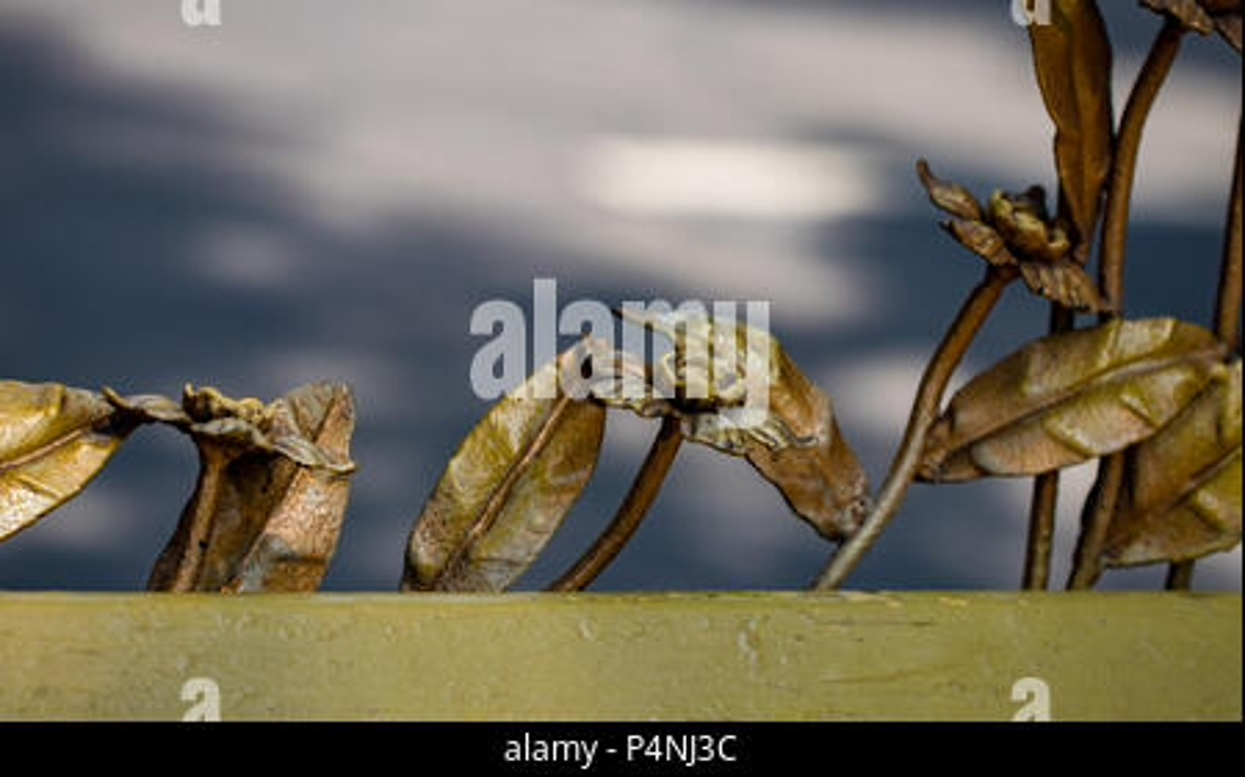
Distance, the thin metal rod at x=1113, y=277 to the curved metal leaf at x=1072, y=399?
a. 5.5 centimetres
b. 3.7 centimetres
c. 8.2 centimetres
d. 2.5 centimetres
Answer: b
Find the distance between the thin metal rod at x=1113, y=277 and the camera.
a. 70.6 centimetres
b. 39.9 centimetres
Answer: a
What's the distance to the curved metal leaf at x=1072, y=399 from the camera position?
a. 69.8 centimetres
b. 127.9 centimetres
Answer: a
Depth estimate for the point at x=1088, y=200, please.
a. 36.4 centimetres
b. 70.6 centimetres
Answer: b
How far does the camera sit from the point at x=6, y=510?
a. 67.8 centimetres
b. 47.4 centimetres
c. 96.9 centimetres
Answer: a
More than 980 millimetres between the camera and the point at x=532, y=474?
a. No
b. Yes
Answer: a
